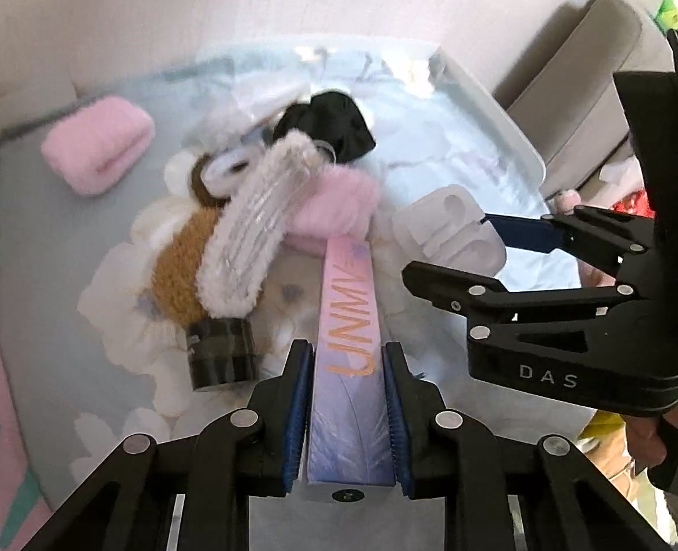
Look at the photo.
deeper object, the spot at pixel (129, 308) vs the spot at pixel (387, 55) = spot at pixel (387, 55)
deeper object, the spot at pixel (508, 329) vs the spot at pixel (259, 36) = spot at pixel (259, 36)
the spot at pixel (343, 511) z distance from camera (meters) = 0.168
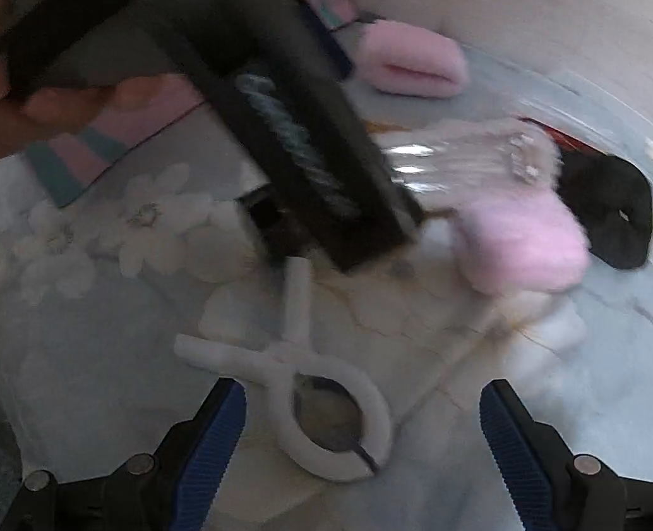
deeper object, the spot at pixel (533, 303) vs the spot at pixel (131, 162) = spot at pixel (131, 162)
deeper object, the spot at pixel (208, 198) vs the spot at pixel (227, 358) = spot at pixel (208, 198)
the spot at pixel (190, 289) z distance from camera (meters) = 0.182
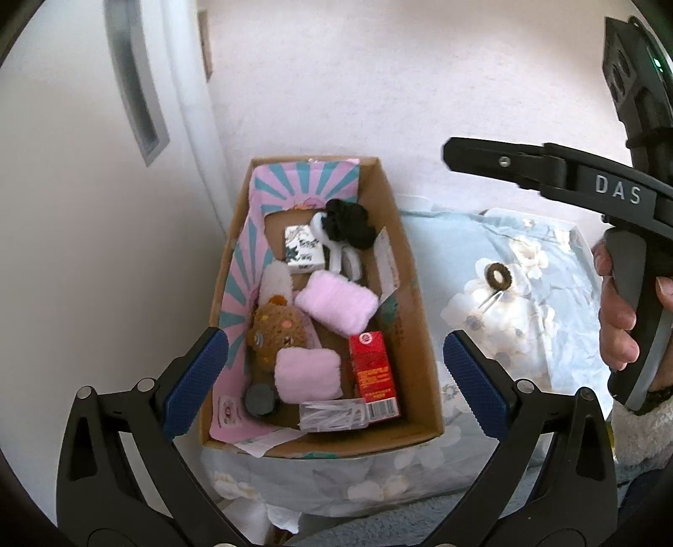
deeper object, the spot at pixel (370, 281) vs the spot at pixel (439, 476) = spot at pixel (370, 281)
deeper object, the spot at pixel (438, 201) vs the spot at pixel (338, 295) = spot at pixel (438, 201)
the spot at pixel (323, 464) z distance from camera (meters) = 0.245
